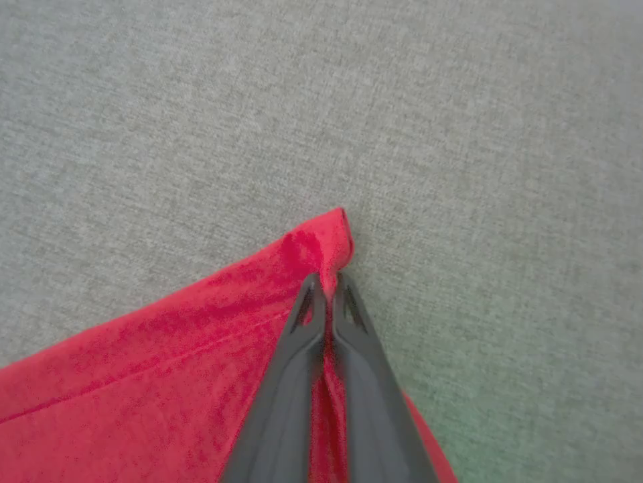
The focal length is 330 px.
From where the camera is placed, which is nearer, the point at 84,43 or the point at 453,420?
the point at 453,420

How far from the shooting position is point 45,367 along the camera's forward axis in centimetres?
9.4

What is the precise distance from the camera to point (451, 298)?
10.2 cm

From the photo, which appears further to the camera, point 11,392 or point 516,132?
point 516,132

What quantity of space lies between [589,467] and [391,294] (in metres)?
0.078

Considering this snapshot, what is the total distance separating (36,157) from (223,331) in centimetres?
8.8

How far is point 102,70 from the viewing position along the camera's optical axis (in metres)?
0.119

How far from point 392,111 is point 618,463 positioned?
13.3 centimetres

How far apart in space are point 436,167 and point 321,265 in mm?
53

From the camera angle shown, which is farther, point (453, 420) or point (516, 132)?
point (516, 132)

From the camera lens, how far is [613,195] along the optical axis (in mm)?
113

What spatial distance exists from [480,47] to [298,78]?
7.4 cm

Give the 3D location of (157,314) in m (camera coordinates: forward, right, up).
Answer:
(0.097, -0.048, -0.021)

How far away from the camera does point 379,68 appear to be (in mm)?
122

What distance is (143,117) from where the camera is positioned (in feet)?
0.376

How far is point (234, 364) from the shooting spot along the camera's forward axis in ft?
0.317

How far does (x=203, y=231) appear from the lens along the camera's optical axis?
4.14 inches

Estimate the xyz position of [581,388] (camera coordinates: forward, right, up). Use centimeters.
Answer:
(9.7, 8.0, -4.5)

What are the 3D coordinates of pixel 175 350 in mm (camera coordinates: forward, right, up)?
(99, -44, -33)

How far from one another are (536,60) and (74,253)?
0.182m

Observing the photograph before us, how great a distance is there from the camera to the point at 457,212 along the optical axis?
0.108 m
